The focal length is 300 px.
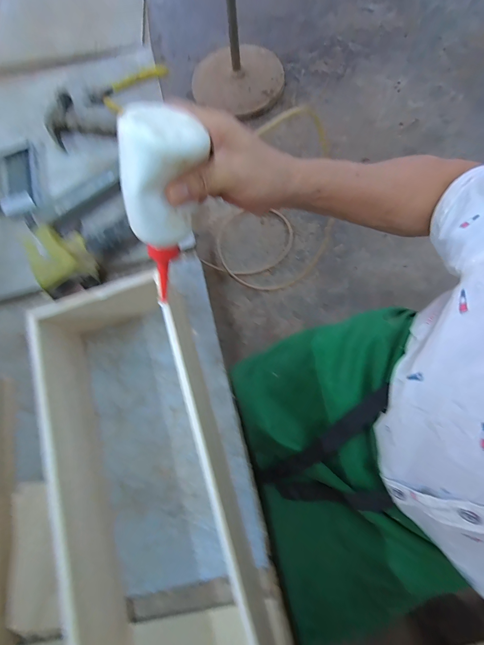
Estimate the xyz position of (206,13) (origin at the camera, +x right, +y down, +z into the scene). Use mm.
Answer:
(-176, -1534, 1470)

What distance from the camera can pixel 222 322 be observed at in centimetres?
109.3

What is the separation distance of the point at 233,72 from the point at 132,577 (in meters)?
1.728

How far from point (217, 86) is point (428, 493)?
1624 mm

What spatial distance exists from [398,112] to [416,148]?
173 millimetres

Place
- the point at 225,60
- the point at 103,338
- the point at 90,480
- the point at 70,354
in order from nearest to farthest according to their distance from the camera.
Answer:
1. the point at 90,480
2. the point at 70,354
3. the point at 103,338
4. the point at 225,60

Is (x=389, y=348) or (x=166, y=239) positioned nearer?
(x=166, y=239)

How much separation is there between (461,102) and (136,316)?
160.6 centimetres

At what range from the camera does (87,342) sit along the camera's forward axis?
43.4 cm

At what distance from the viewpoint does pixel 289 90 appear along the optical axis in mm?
1364

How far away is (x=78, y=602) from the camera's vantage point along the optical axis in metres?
0.287

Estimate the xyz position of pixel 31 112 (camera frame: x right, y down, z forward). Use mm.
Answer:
(-370, -370, 522)

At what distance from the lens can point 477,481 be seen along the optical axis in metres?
0.196

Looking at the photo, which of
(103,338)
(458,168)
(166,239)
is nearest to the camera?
(166,239)

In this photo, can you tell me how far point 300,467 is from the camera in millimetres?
406

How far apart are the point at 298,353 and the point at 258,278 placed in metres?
0.704

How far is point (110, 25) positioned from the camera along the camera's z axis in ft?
1.797

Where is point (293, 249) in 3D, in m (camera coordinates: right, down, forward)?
(0.199, -0.281, 1.145)

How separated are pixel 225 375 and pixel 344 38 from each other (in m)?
1.802

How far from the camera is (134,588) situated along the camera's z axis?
34.7 centimetres

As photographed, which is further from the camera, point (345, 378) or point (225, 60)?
point (225, 60)

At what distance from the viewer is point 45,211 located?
44.1 cm

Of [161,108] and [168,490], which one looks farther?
[168,490]
